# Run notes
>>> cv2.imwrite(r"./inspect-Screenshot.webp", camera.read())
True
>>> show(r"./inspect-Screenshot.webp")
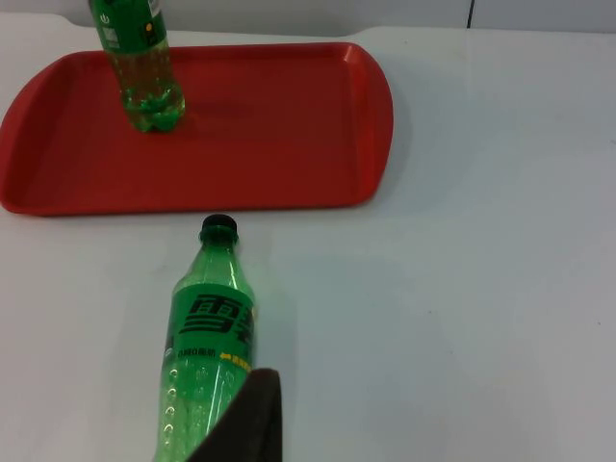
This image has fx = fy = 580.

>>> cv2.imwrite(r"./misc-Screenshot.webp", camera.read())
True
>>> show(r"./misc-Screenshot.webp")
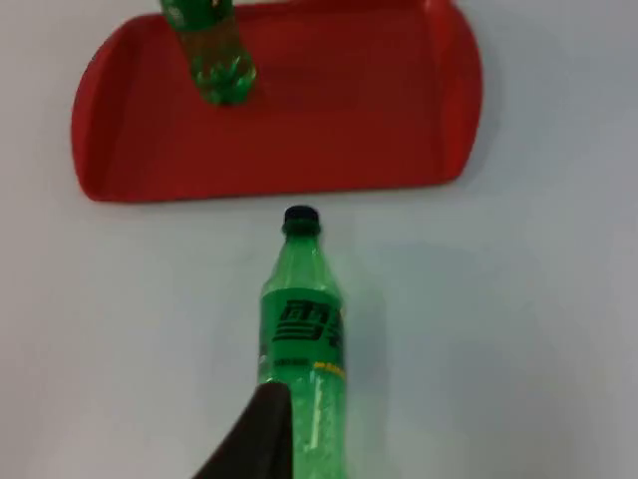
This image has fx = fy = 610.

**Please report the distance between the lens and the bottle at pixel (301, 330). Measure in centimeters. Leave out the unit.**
40.3

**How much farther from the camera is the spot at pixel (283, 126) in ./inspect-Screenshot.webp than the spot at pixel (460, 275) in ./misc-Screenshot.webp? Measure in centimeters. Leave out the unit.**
14.0

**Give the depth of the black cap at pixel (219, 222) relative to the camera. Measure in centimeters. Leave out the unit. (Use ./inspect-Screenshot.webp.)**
47.7

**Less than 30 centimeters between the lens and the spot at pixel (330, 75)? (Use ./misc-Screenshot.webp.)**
no

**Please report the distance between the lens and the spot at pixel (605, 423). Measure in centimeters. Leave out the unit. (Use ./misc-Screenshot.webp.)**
40.0

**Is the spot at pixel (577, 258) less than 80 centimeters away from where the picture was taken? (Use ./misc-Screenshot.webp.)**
yes

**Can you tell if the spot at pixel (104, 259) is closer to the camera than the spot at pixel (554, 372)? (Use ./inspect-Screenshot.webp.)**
no

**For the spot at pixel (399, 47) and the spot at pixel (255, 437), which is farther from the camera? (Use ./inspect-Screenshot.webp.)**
spot at pixel (399, 47)

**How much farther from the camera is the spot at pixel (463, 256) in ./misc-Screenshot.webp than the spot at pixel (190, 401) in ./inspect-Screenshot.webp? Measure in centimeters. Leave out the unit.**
12.0

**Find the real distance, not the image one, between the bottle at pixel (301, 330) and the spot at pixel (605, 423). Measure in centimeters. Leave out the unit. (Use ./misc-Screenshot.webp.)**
20.7

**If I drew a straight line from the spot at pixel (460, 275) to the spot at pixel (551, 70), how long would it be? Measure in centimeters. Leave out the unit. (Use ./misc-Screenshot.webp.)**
24.1

